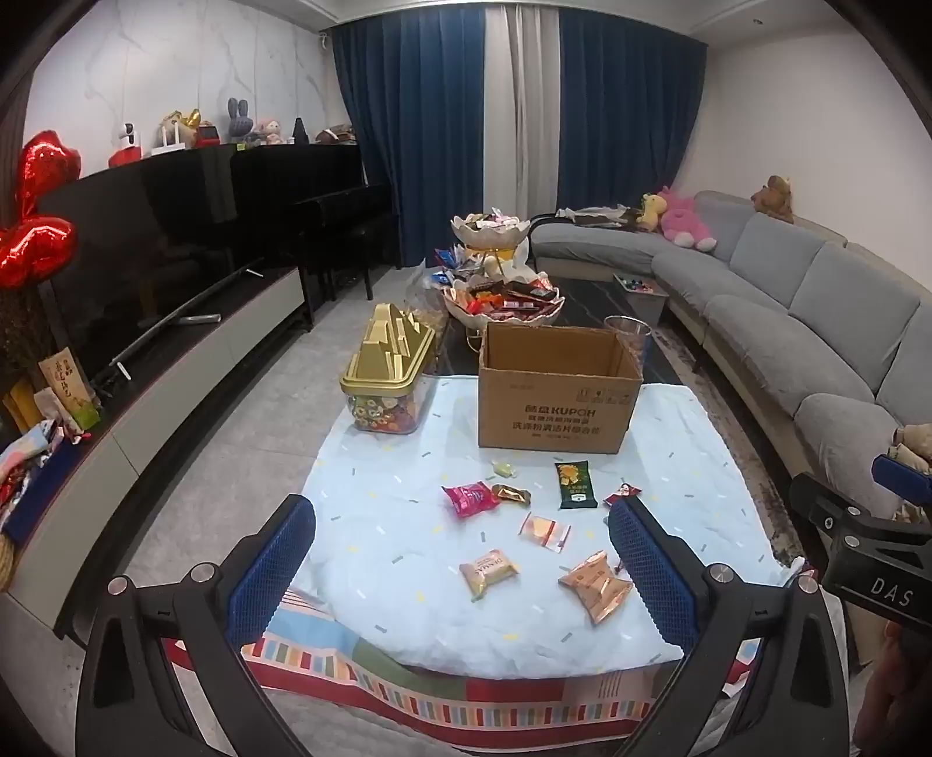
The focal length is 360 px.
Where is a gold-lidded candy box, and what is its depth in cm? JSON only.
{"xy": [386, 387], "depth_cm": 53.5}
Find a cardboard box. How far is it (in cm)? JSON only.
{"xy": [554, 387], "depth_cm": 47.2}
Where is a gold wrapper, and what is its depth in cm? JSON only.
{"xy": [603, 592], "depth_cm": 32.5}
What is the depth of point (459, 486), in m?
0.458
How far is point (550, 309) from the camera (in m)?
0.766
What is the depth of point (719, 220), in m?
1.796
